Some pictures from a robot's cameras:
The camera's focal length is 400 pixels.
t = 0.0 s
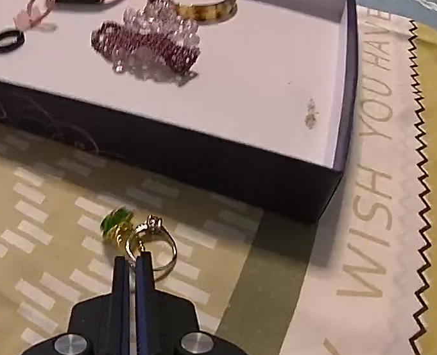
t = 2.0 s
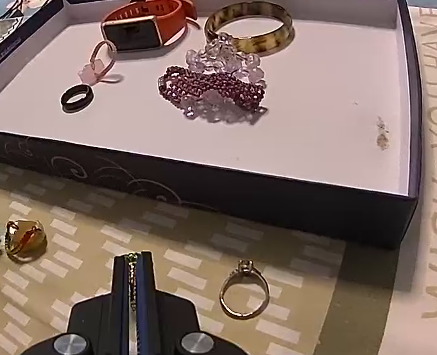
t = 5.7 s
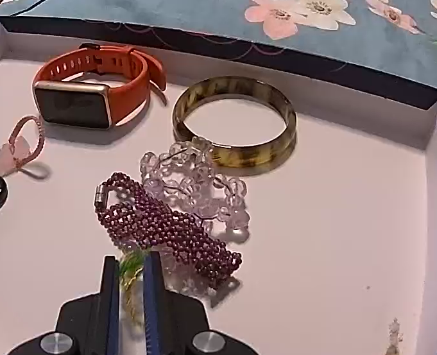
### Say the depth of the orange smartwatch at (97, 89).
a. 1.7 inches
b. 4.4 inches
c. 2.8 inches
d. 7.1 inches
d.

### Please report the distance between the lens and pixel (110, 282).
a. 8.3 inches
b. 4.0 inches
b.

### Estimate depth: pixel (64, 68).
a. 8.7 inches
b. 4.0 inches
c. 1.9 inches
a.

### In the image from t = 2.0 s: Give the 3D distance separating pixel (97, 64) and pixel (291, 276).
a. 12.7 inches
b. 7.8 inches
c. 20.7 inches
b.

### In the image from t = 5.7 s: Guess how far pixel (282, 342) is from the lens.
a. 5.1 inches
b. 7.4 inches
a.

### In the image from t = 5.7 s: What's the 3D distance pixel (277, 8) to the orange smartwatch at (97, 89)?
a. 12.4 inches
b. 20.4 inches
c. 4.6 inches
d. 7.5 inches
a.

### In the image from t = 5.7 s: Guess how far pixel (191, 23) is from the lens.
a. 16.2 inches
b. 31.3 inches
a.

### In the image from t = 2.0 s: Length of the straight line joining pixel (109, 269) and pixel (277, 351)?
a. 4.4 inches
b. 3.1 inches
b.

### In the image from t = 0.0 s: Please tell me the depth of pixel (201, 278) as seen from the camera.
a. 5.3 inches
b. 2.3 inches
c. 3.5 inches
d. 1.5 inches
a.

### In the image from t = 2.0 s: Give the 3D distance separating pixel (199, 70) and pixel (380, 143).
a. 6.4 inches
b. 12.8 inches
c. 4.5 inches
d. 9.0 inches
c.

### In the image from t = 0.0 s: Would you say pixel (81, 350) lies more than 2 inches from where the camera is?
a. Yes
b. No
a.

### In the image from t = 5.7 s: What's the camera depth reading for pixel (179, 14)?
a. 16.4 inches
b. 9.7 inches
a.

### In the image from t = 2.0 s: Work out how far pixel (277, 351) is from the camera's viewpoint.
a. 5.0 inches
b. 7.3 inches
a.

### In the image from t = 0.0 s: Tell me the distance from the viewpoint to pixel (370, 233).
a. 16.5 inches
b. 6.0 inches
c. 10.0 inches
b.

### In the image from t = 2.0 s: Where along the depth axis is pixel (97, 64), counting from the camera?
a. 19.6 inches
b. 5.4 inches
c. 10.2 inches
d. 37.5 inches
c.

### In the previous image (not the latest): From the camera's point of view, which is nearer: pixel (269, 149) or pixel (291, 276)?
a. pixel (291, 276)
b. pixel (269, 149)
a.

